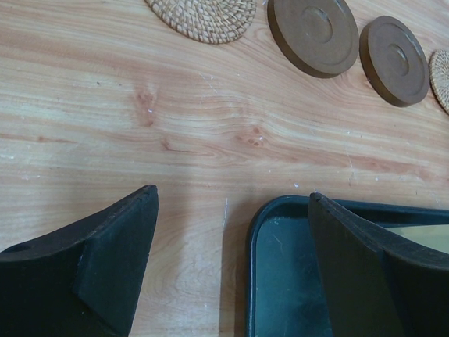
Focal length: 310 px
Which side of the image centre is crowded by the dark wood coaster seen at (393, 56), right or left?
Right.

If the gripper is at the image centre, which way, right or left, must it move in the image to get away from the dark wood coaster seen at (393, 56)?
Left.

